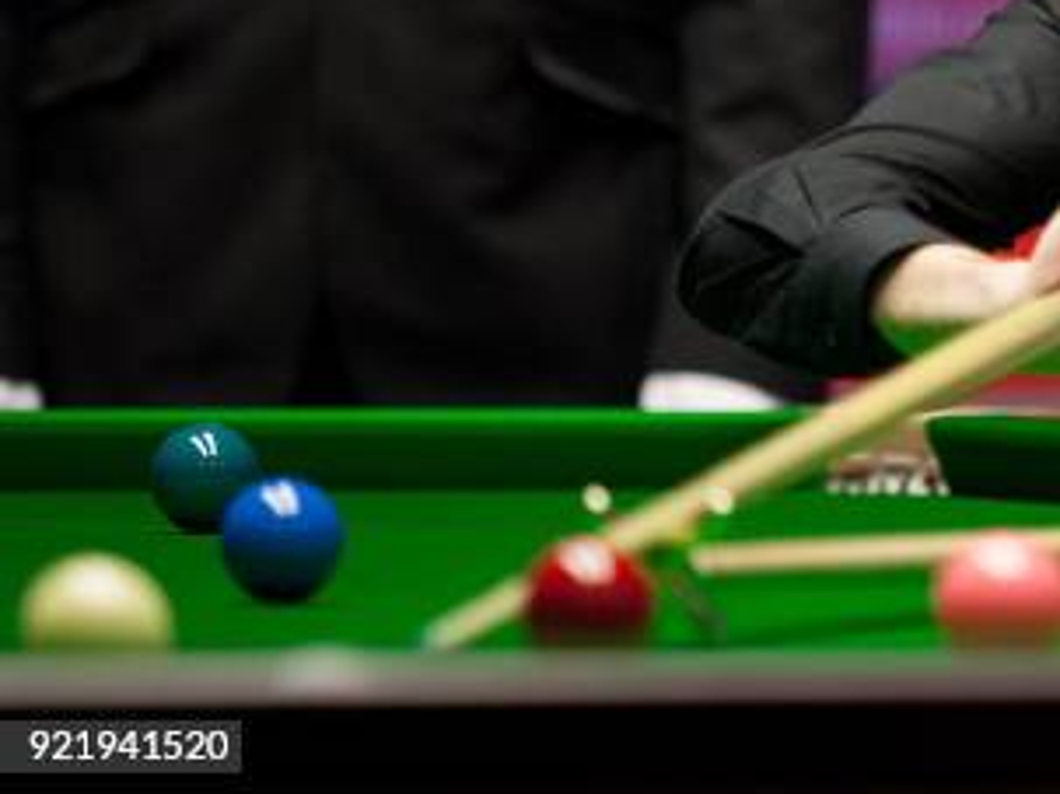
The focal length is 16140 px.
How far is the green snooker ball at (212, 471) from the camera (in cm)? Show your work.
Endpoints: (149, 473), (261, 473)
Physical size ≈ 4.9 cm
Size in the image = 261 - 149 = 112 px
Depth = focal length · physical size / size in the image = 16140 · 4.9 / 112 = 706.1 cm
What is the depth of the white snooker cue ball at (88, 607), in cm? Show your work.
Endpoints: (19, 602), (171, 603)
Physical size ≈ 6.1 cm
Size in the image = √((171 - 19)² + (603 - 602)²) = 152 px
Depth = focal length · physical size / size in the image = 16140 · 6.1 / 152 = 647.7 cm
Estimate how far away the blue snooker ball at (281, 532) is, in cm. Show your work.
Endpoints: (281, 476), (281, 603)
Physical size ≈ 5.4 cm
Size in the image = 603 - 476 = 127 px
Depth = focal length · physical size / size in the image = 16140 · 5.4 / 127 = 686.3 cm
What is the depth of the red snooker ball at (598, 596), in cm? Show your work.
Endpoints: (528, 589), (654, 589)
Physical size ≈ 5.2 cm
Size in the image = 654 - 528 = 126 px
Depth = focal length · physical size / size in the image = 16140 · 5.2 / 126 = 666.1 cm
